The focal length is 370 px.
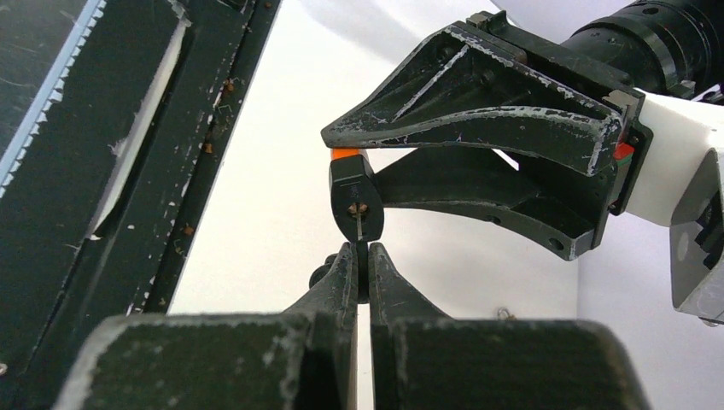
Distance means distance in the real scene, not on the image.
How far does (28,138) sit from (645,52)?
41.0 centimetres

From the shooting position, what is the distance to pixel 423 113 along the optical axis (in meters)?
0.165

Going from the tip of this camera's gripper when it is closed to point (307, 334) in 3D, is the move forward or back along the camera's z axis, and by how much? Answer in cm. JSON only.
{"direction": "back", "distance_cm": 11.0}

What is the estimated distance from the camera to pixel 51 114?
0.298 meters

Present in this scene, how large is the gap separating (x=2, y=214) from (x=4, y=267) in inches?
1.56

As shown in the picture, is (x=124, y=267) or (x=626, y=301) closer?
(x=124, y=267)

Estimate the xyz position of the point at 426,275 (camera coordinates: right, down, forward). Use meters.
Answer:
(0.084, 0.096, 0.506)

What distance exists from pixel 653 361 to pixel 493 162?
631mm

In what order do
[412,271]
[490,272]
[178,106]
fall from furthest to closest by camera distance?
[490,272] → [412,271] → [178,106]

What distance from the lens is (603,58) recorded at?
0.502 ft

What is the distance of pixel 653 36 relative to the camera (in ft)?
0.504

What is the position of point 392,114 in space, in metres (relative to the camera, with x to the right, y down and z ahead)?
(0.013, -0.043, 0.172)

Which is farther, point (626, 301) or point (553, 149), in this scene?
point (626, 301)

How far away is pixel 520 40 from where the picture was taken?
0.159 m

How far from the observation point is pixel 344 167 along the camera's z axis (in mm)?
167

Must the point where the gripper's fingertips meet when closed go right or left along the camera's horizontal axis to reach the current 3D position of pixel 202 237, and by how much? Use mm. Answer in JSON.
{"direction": "left", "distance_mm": 157}

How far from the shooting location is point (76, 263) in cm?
29.3

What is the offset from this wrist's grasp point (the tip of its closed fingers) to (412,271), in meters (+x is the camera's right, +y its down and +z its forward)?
(0.065, 0.070, 0.345)

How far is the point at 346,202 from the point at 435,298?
15.05 inches

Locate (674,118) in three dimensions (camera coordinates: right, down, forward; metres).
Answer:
(0.099, -0.028, 0.117)

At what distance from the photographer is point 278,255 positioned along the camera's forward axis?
0.395m

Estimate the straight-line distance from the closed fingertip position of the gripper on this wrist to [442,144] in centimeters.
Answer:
5.7

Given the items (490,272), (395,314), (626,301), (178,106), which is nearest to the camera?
(395,314)

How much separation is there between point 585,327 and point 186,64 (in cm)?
41.9

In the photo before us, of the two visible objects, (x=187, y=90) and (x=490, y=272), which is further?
(x=490, y=272)

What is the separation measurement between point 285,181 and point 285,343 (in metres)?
0.389

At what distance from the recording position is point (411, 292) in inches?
3.63
